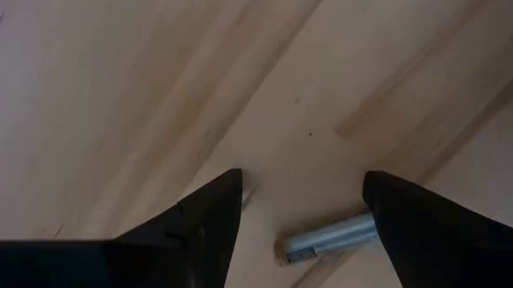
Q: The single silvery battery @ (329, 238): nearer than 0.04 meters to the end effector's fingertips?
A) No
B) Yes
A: B) Yes
